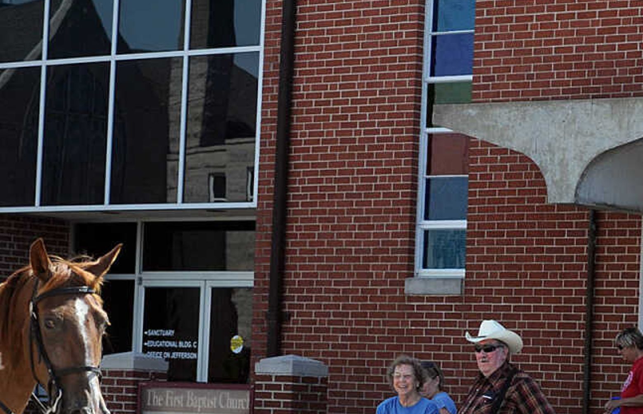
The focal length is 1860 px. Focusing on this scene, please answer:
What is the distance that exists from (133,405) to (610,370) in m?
5.87

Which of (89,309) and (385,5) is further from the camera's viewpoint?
(385,5)

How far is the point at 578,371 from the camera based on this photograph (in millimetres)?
17646

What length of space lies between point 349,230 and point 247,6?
3.03 m

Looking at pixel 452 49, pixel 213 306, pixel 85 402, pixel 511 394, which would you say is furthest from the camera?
pixel 213 306

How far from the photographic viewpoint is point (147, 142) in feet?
70.7

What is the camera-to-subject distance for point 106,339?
2302 cm

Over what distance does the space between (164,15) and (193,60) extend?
2.50 feet

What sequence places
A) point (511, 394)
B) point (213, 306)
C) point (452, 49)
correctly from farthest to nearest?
point (213, 306)
point (452, 49)
point (511, 394)

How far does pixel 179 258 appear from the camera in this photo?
23.3 meters

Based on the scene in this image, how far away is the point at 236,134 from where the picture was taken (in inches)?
817

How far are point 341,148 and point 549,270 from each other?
282 centimetres

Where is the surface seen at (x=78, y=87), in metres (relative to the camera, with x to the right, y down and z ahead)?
(-2.88, -1.42, 22.08)

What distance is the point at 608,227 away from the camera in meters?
17.7

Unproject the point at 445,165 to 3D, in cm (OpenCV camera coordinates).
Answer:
(126, -43, 1921)

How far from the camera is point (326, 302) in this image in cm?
1945

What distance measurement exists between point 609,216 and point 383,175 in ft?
8.57

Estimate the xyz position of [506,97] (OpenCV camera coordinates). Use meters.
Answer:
(1.80, -1.06, 18.37)

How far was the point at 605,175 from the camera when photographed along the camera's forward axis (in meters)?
16.8

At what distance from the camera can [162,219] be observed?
75.5 feet

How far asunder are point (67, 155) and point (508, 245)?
6310mm

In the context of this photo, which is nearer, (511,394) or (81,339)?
(81,339)

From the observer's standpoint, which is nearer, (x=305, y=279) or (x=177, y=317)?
(x=305, y=279)
